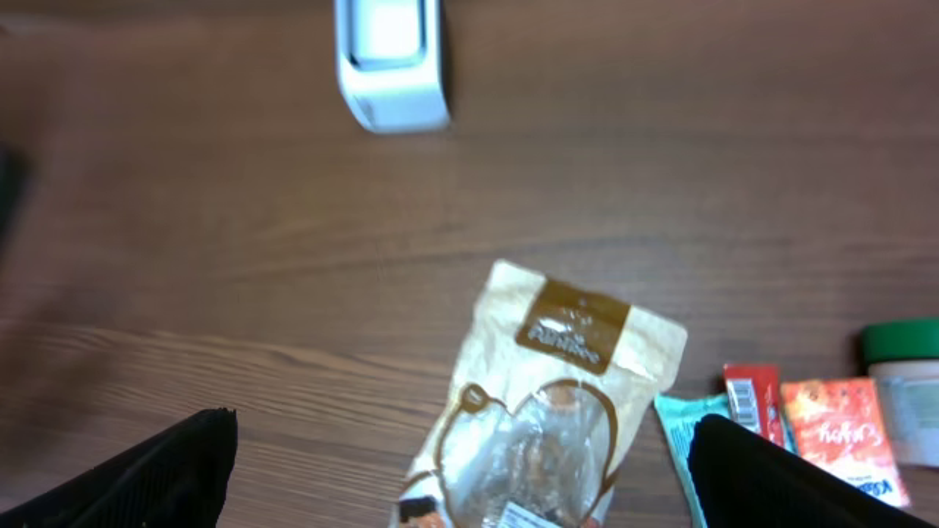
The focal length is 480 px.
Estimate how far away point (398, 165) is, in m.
0.446
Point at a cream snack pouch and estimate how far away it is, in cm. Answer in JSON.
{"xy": [568, 360], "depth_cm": 33.7}
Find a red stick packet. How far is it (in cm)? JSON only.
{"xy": [751, 380], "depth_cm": 30.8}
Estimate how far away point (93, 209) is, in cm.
51.1
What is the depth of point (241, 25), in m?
0.543
